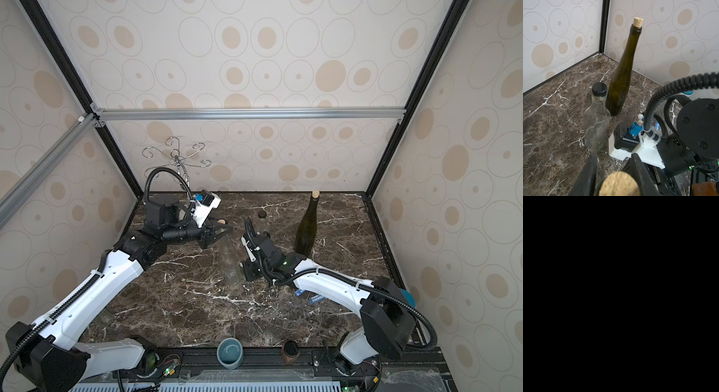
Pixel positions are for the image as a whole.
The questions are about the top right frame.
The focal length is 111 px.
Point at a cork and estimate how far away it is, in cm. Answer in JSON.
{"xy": [618, 184], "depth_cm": 6.3}
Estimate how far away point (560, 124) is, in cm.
42.5
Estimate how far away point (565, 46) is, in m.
0.591
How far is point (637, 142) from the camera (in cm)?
15.9
